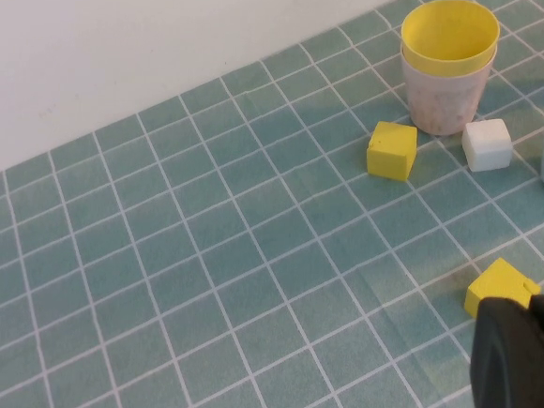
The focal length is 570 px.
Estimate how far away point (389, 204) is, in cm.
50.1
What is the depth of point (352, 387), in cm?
41.2
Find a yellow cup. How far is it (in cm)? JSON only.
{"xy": [451, 36], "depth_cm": 50.2}
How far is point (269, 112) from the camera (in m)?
0.60
